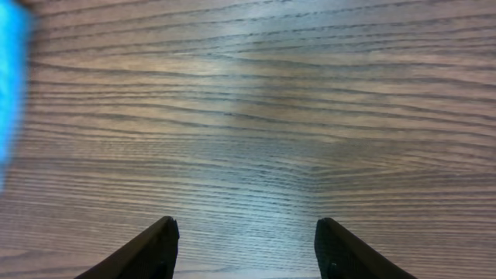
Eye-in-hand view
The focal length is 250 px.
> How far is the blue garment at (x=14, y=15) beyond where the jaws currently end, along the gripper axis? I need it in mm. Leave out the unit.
106
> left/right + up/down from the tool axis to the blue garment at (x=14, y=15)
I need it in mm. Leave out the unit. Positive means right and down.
-149, -76
